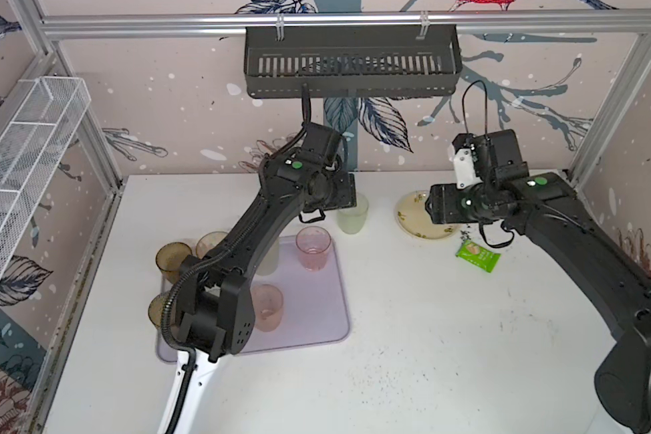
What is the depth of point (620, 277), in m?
0.51
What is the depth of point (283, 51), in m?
0.95
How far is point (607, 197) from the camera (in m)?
1.14
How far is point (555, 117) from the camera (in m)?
1.15
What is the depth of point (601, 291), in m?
0.52
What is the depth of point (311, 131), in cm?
80.5
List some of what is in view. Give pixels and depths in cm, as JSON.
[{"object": "black hanging wire basket", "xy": [281, 61], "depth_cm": 95.2}, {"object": "horizontal aluminium bar", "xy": [519, 19], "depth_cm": 92.9}]
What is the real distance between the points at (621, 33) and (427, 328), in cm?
70.7
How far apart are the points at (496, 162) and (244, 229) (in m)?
0.36
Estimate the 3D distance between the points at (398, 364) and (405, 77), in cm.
60.4
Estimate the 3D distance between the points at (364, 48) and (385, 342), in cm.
57.9
